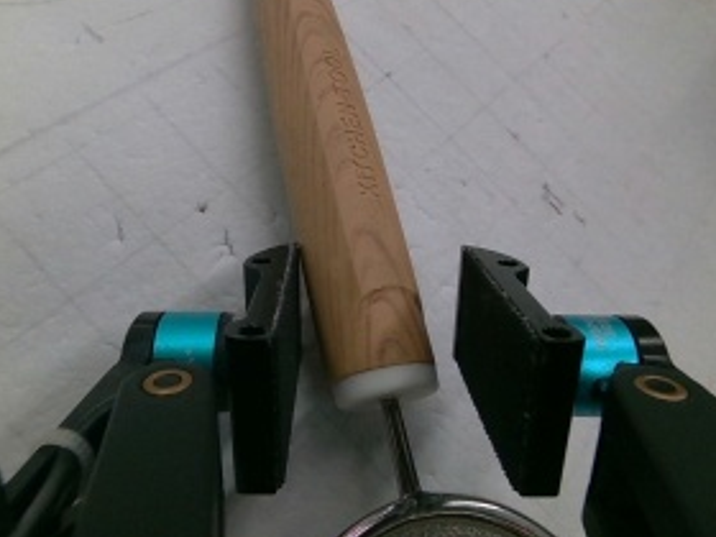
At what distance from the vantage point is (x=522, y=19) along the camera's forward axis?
0.617 ft

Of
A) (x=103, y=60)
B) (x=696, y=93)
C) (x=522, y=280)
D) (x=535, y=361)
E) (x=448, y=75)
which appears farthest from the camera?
(x=696, y=93)

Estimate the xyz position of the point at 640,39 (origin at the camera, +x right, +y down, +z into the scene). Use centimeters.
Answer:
(10.7, -8.7, 21.5)

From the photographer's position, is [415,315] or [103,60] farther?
[103,60]

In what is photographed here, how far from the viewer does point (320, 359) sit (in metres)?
0.099

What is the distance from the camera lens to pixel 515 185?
153 mm

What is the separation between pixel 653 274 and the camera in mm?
162

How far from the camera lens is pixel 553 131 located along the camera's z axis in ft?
0.557

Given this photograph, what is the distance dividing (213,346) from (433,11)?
0.139 meters

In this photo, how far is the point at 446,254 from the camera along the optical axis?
0.439 feet

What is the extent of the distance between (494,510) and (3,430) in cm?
7.9

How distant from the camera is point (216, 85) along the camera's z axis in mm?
126

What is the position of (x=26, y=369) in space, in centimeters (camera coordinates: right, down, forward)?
(-5.4, 1.7, 8.8)

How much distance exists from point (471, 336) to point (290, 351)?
0.032 metres

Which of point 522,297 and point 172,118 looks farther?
point 172,118

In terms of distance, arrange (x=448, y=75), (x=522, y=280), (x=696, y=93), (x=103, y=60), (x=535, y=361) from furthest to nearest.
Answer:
(x=696, y=93) → (x=448, y=75) → (x=103, y=60) → (x=522, y=280) → (x=535, y=361)

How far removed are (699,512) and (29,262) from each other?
101 millimetres

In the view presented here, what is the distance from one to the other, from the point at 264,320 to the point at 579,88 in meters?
0.156

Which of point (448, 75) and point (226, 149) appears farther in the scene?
point (448, 75)

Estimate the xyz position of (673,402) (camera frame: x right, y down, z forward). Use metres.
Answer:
(0.036, 0.015, 0.066)

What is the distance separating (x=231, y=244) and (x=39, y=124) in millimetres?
44

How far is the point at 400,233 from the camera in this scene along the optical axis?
97mm

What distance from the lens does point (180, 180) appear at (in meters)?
0.113
